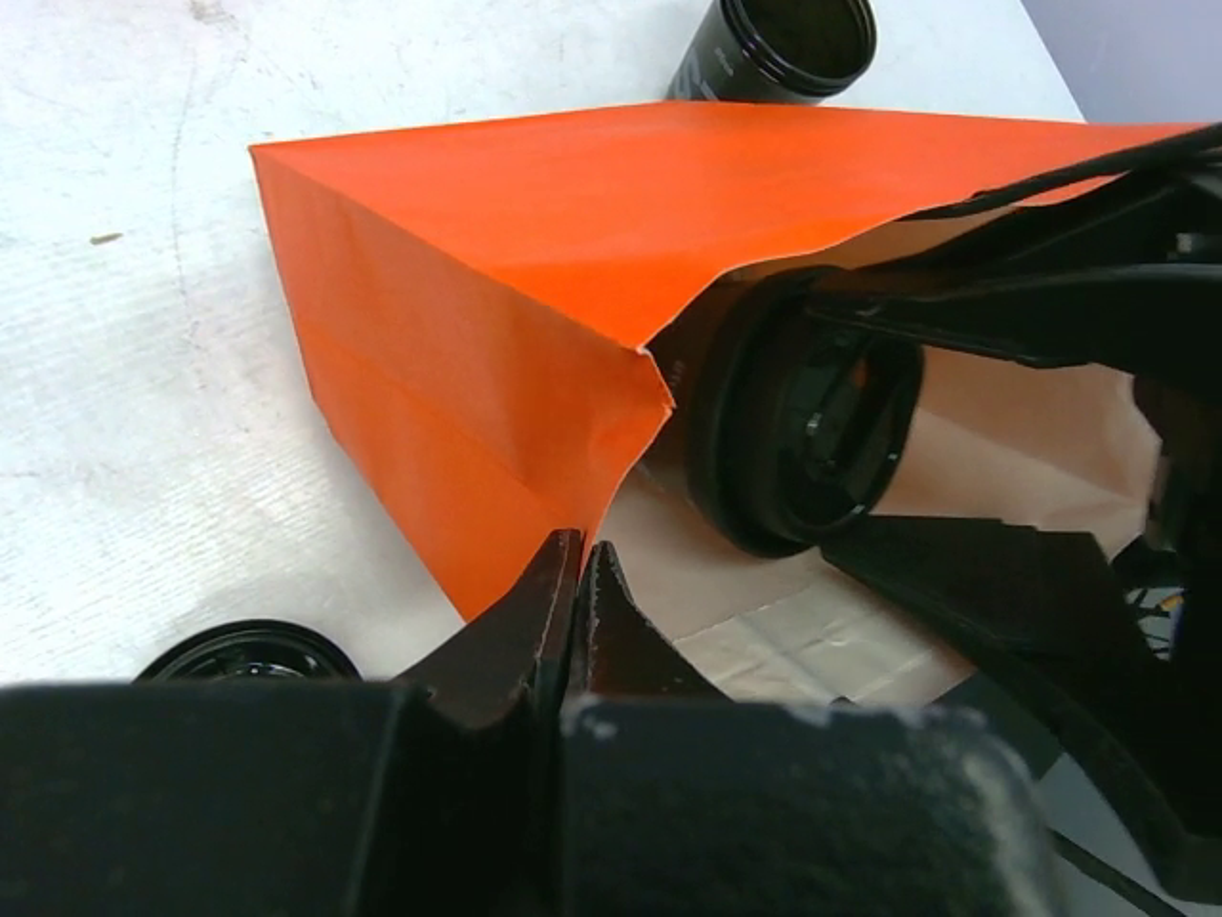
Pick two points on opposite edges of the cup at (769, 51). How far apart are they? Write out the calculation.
Physical size ≈ 9.7 cm
Opposite edges: (688, 51), (873, 51)
Size in the image = 873 − 688 = 185 px
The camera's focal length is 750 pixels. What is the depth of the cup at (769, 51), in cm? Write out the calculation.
Distance = focal length × physical size / size in the image = 750 × 9.7 / 185 = 39.3 cm
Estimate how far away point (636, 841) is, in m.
0.029
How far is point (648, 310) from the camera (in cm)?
11.2
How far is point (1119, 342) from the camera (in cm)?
12.9
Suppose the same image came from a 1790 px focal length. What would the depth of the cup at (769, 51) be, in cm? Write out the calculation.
Distance = focal length × physical size / size in the image = 1790 × 9.7 / 185 = 93.9 cm
